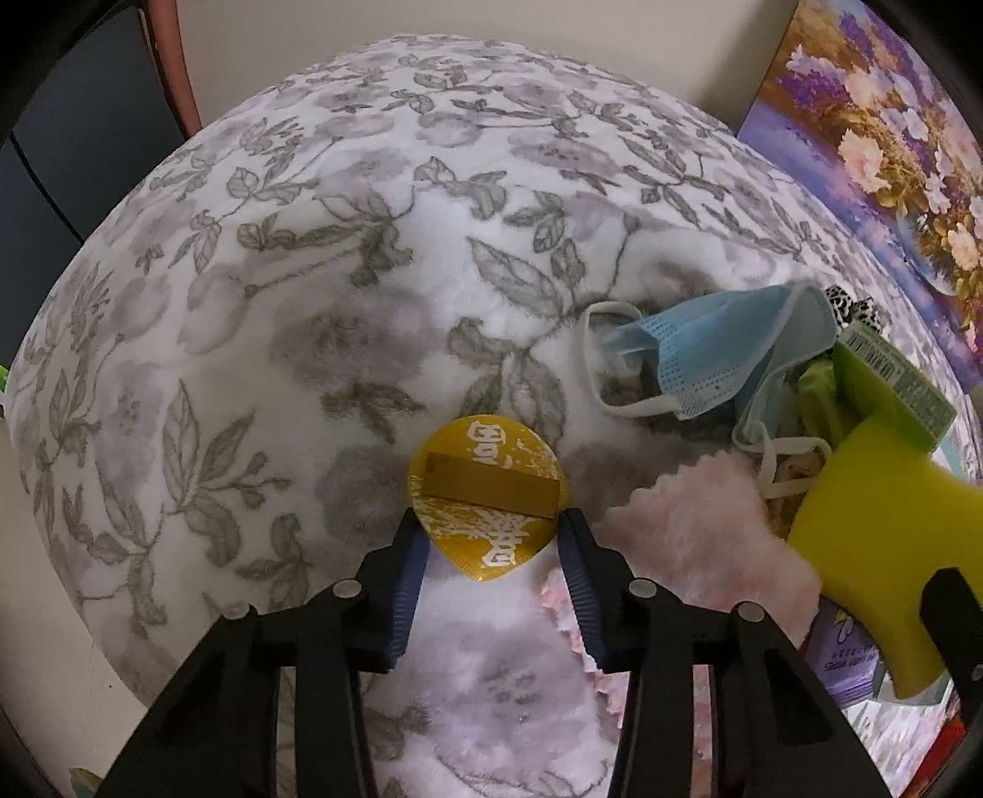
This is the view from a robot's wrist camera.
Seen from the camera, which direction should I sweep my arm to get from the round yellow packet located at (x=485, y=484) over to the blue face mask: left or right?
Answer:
right
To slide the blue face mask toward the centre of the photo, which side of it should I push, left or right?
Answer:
right
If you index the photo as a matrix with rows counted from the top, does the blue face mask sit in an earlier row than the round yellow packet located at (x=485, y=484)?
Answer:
yes
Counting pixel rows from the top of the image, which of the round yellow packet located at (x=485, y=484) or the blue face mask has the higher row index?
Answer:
the round yellow packet
